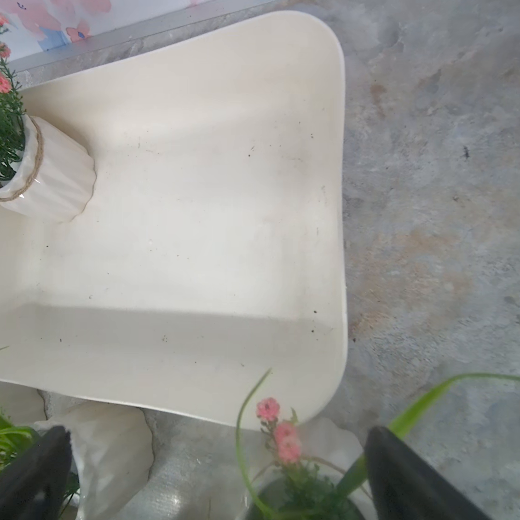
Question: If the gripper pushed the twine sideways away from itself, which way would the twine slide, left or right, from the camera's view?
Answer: Left.

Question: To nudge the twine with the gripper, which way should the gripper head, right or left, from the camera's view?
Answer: Left.

